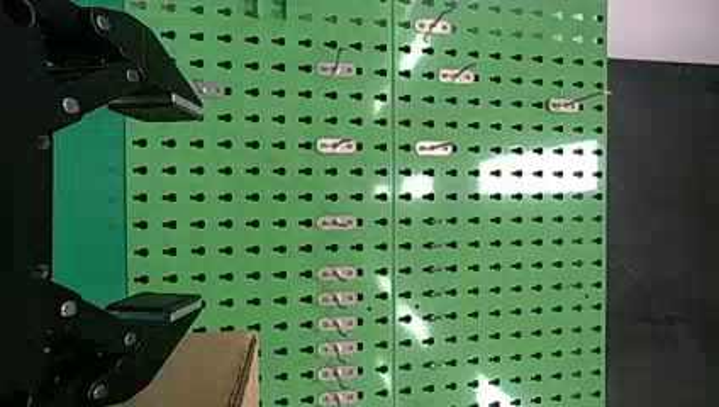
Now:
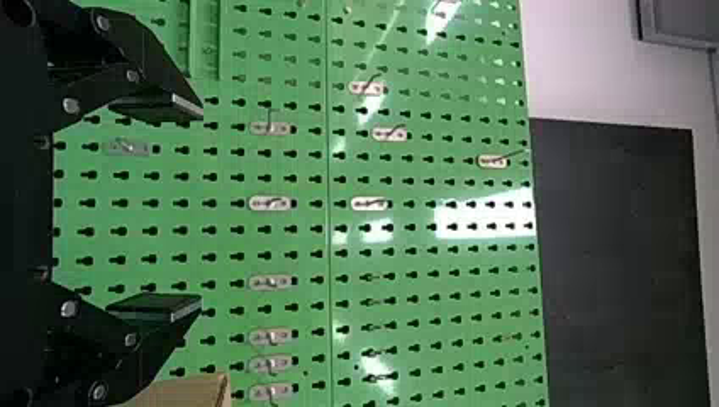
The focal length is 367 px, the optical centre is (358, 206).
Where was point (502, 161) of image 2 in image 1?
[574, 106]
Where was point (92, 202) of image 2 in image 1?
[172, 143]
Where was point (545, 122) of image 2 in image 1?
[626, 63]
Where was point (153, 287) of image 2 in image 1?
[229, 224]
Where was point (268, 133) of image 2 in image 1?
[334, 74]
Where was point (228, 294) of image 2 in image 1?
[297, 232]
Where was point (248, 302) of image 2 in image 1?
[316, 241]
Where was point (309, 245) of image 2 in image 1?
[374, 187]
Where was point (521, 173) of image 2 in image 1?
[594, 119]
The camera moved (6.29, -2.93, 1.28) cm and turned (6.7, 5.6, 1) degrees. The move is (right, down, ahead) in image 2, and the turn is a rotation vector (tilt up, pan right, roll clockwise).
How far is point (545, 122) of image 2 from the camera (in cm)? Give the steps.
Same point in image 1: (626, 63)
Lens distortion: small
Without the rotation = (626, 63) rotated by (-6.7, -5.6, -1) degrees = (564, 114)
Disparity in x = 564 - 545 = 19 px
Pixels from centre = 564 - 358 = 206 px
Depth = (focal length * move right - pixels from centre * move ahead) / disparity = (367 * 6.29 - 206 * 1.28) / 19 = (2308.43 - 263.68) / 19 = 2044.75 / 19 = 107.6 cm
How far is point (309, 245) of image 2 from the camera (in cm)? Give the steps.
Same point in image 1: (374, 187)
Lens distortion: small
Without the rotation = (374, 187) rotated by (-6.7, -5.6, -1) degrees = (338, 230)
Disparity in x = 338 - 309 = 29 px
Pixels from centre = 338 - 358 = -20 px
Depth = (focal length * move right - pixels from centre * move ahead) / disparity = (367 * 6.29 - (-20) * 1.28) / 29 = (2308.43 - (-25.6)) / 29 = 2334.03 / 29 = 80.5 cm
